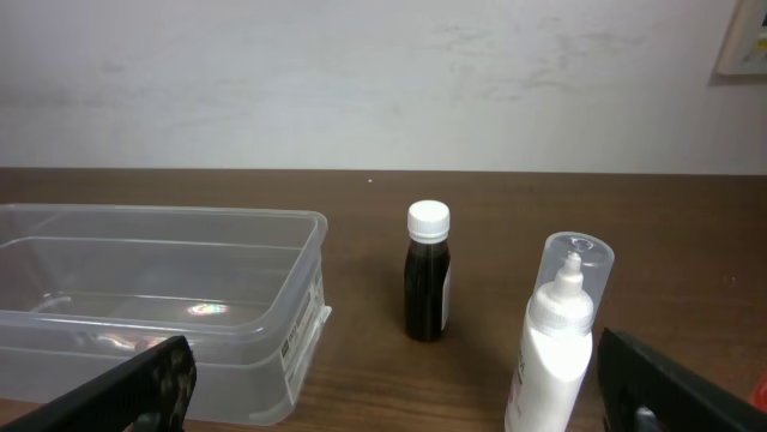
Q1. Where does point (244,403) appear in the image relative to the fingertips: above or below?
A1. below

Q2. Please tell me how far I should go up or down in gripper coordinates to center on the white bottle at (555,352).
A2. down 6.3 centimetres

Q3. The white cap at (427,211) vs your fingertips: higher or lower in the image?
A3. higher

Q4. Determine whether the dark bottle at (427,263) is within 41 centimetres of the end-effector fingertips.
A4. yes

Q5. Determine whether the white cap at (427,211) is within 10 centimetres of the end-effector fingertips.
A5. no

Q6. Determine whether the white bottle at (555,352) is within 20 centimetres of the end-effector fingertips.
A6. yes

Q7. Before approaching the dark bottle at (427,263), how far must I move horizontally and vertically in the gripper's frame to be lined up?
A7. right 3.3 centimetres and down 7.9 centimetres

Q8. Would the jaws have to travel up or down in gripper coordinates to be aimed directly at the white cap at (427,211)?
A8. down

